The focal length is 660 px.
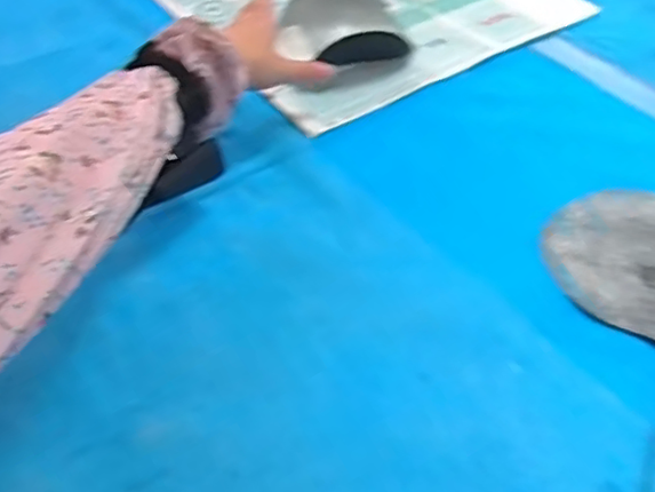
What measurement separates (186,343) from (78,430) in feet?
0.29

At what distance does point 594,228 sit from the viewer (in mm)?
516

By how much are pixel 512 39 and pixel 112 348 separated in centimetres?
50.9

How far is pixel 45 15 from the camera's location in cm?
74.1

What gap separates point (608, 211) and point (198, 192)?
32.1 centimetres

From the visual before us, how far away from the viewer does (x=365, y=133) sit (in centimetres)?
58.8

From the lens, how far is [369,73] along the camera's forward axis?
2.099ft

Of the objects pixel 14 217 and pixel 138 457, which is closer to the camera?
pixel 14 217

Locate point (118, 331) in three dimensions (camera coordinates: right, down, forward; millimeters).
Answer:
(-142, 58, 439)

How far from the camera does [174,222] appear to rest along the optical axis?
0.52 metres

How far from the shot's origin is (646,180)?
1.799 ft

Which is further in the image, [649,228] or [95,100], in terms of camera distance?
[649,228]

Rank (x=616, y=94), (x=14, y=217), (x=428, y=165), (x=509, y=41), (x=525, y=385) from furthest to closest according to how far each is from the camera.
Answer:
(x=509, y=41) > (x=616, y=94) > (x=428, y=165) > (x=525, y=385) > (x=14, y=217)

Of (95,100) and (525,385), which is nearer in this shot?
(95,100)

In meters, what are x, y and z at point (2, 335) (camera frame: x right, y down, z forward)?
(-0.145, 0.040, 0.284)

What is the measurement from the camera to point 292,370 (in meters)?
0.42

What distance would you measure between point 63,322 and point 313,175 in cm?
23.1

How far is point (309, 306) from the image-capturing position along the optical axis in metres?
0.46

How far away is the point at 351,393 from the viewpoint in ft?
1.35

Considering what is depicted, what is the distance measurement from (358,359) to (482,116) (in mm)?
284

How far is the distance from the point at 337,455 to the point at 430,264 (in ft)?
0.54

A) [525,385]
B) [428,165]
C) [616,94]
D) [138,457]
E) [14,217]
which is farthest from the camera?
[616,94]

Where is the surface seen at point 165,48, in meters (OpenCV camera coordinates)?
(-0.112, -0.136, 0.450)
